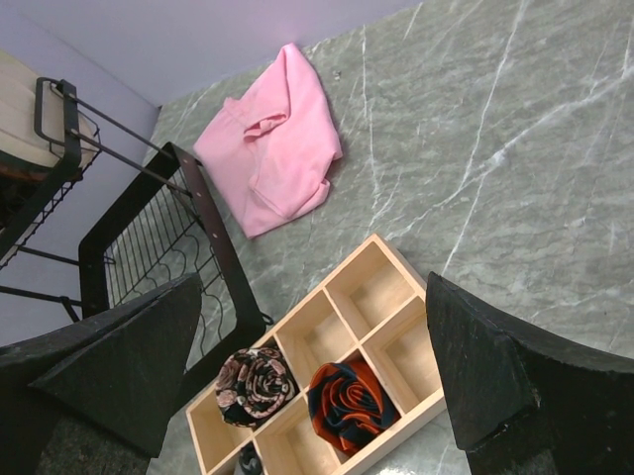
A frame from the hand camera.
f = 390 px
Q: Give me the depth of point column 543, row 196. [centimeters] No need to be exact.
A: 37 centimeters.
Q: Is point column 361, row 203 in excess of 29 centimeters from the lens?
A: Yes.
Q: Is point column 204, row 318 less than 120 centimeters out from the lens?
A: Yes.
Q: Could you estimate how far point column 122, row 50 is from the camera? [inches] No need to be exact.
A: 31 inches.
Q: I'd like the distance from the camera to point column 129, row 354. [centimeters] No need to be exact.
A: 10 centimeters.
